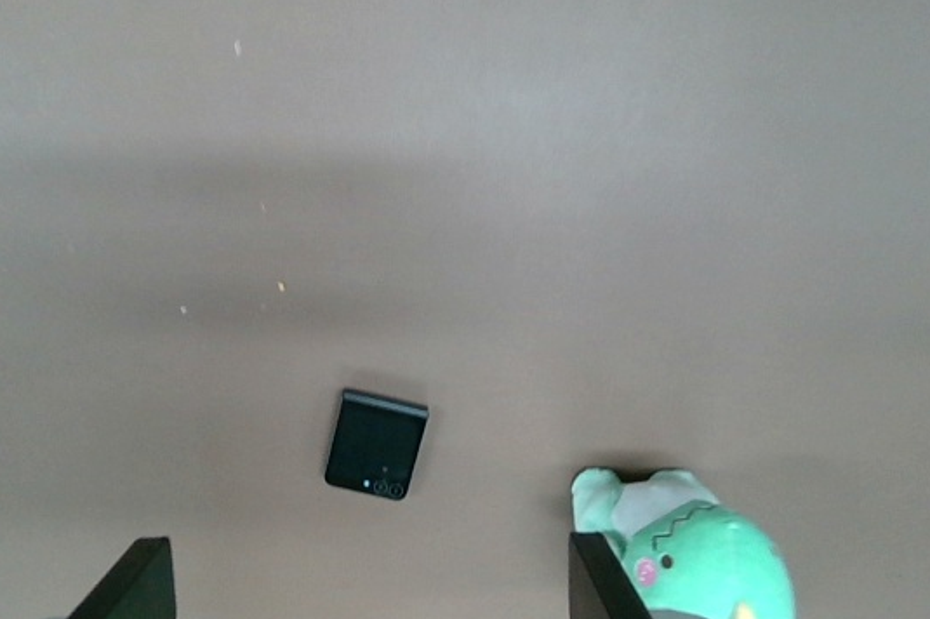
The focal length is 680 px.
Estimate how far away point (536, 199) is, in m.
0.512
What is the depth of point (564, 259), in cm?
52.3
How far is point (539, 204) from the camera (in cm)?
51.3
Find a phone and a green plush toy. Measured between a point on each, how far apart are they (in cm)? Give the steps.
Phone: pixel (379, 430), depth: about 54.6 cm
Green plush toy: pixel (696, 559), depth: about 40.7 cm
Difference in the image plane: about 20.7 cm
Depth difference = 54.6 - 40.7 = 13.9 cm
Straight-line distance = sqrt(difference in the image plane^2 + depth difference^2) = sqrt(20.7^2 + 13.9^2) = 24.9 cm
